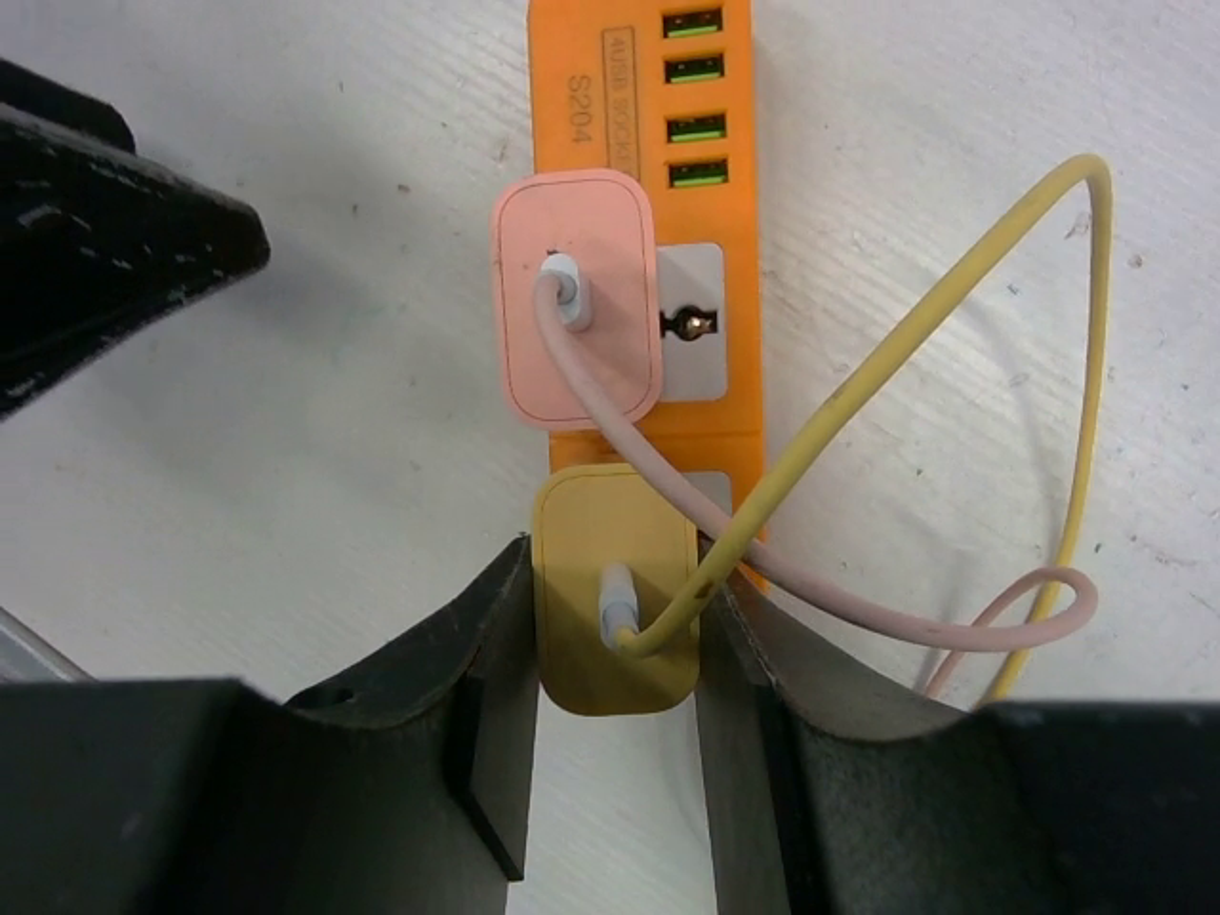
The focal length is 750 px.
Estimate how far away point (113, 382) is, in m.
0.229
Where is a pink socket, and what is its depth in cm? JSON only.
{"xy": [591, 214], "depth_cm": 12.3}
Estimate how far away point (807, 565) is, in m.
0.195
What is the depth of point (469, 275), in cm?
20.3
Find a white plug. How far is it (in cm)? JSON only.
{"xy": [574, 286], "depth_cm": 12.0}
